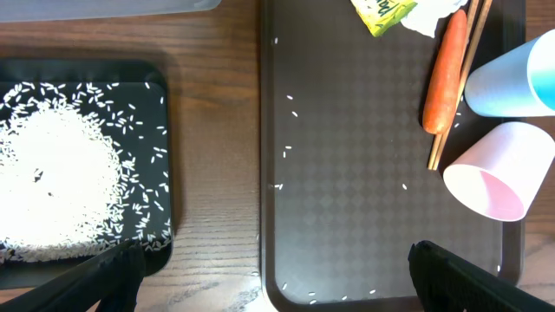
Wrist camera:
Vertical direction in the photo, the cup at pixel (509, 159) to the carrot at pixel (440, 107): up.
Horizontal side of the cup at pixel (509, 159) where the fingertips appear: left
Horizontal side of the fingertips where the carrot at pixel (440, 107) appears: right
